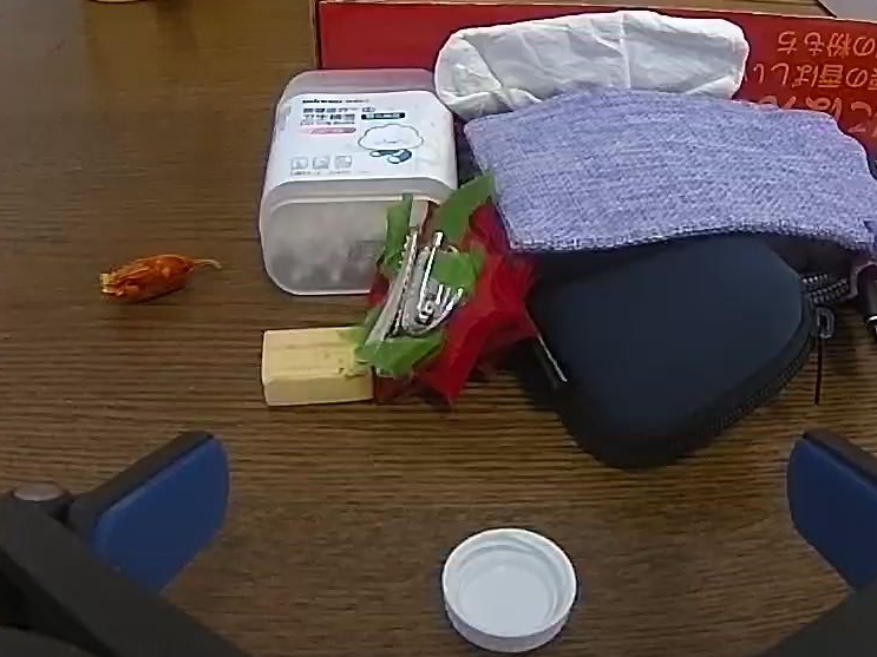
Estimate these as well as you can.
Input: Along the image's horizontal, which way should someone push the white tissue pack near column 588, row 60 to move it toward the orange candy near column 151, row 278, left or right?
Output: left
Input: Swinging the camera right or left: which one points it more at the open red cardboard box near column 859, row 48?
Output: right
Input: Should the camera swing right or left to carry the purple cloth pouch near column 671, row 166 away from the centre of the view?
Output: left
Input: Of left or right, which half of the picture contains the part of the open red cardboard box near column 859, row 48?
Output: right
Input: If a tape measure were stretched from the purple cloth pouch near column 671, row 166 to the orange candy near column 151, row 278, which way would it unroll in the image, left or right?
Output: left
